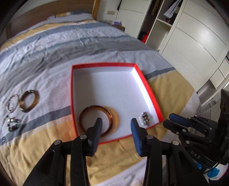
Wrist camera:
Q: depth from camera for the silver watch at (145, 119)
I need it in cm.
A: about 21.9 centimeters
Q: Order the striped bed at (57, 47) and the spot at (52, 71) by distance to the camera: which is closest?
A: the spot at (52, 71)
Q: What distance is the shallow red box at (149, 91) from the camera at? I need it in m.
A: about 0.243 meters
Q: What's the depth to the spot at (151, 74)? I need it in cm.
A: about 32.9 centimeters
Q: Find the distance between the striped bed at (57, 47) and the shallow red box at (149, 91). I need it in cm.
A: about 48.8 centimeters
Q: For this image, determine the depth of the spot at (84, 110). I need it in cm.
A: about 19.0 centimeters
